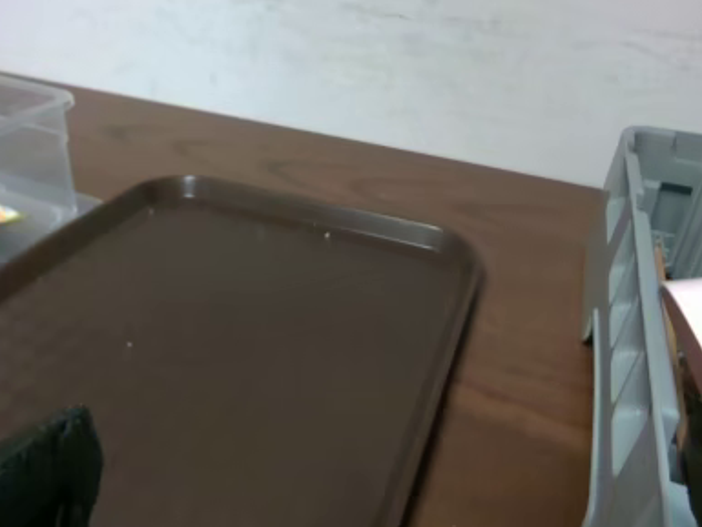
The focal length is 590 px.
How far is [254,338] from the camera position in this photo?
365mm

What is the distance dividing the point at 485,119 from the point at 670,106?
164 mm

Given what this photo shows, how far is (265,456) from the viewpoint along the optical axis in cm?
29.4

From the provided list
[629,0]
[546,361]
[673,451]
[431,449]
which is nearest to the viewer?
[673,451]

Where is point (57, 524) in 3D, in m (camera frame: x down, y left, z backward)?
(0.039, 0.044, -0.093)

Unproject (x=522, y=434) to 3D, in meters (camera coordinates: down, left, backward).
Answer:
(0.090, -0.091, -0.312)

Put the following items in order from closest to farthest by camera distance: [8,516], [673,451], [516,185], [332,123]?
1. [8,516]
2. [673,451]
3. [516,185]
4. [332,123]

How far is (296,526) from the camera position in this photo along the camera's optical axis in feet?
0.867

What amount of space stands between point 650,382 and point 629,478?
3.5 cm

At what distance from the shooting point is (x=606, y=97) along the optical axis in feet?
1.697

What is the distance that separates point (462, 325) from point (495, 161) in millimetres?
269

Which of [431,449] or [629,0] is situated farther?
[629,0]

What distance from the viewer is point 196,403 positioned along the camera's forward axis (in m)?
0.321

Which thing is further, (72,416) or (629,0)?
(629,0)

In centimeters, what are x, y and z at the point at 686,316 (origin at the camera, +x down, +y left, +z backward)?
(2.1, -13.1, -22.4)

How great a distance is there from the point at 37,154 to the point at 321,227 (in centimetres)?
21.1

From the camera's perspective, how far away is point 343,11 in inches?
22.65

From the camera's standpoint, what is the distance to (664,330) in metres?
0.230

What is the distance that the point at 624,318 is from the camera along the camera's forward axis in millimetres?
266

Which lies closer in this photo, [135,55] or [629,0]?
[629,0]

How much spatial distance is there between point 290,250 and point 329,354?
0.118m

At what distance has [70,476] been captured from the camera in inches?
3.76

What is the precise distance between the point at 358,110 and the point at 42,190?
0.313 metres
